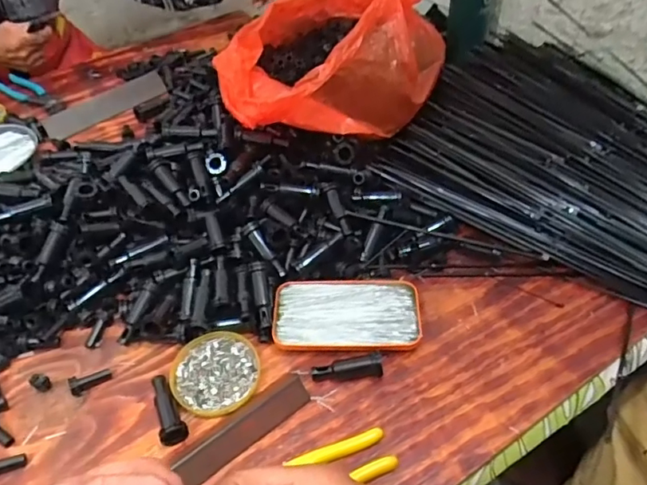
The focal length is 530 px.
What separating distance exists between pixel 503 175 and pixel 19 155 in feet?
2.171

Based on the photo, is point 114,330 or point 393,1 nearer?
point 114,330

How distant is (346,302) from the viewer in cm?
55.0

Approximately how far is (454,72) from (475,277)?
29.5cm

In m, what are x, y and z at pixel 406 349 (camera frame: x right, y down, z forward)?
(0.081, 0.104, 0.515)

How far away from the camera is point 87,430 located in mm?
482

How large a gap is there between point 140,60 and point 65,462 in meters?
0.720

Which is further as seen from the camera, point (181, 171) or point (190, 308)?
point (181, 171)

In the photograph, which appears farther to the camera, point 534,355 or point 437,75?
point 437,75

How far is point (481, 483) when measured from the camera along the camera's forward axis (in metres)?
0.464

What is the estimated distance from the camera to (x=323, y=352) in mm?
518

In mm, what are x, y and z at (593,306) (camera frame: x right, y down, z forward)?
(275, 66, 544)

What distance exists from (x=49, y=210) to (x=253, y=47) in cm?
30.9

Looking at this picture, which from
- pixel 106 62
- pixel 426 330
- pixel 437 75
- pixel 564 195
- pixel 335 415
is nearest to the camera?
pixel 335 415

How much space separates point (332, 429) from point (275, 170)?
305 millimetres

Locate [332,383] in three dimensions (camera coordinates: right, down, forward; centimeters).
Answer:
(0.8, 13.3, 50.0)

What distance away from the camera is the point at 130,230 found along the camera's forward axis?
592 mm

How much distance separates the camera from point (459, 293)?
0.565 m

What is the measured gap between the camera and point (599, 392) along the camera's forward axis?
20.22 inches

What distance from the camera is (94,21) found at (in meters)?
1.748

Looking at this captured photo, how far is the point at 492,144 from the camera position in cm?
65.0

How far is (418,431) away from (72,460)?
307 mm

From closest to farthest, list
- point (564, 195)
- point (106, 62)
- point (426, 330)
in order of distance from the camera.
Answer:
point (426, 330) → point (564, 195) → point (106, 62)
